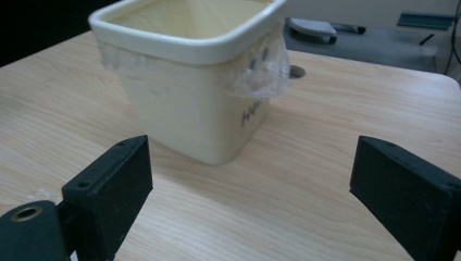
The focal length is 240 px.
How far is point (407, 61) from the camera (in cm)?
157.2
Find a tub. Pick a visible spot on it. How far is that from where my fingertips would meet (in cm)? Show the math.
Where the fingertips would meet: pixel (248, 144), depth ~ 11.2 cm
Tub: pixel (190, 82), depth ~ 19.4 cm
Ahead = object depth - fingertip depth = 19.4 - 11.2 = 8.2 cm
Right of the fingertips ~ -4.1 cm
Down from the fingertips ~ -4.6 cm
Distance = sqrt(ahead**2 + right**2 + down**2) = sqrt(8.2**2 + (-4.1)**2 + (-4.6)**2) = 10.3 cm
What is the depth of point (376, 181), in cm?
8.2
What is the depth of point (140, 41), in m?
0.189
